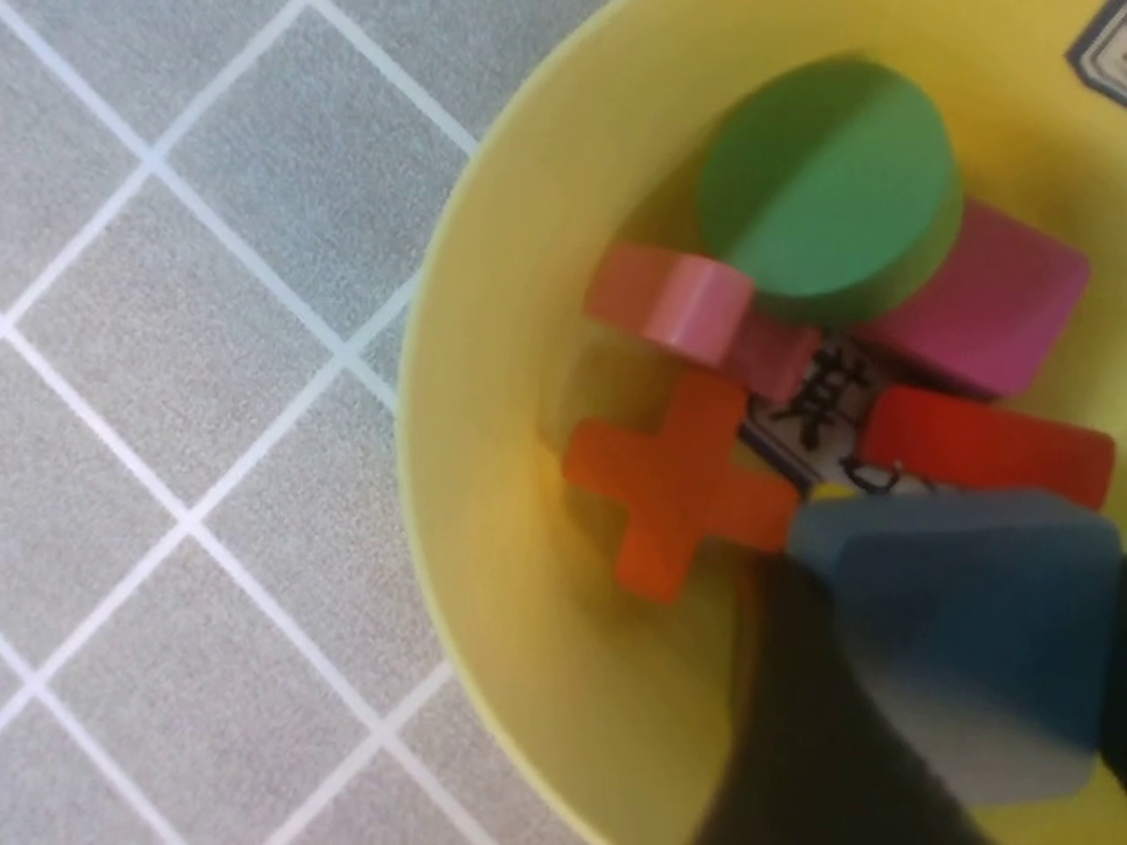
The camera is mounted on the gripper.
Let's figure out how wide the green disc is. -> Roughly 3.2 centimetres
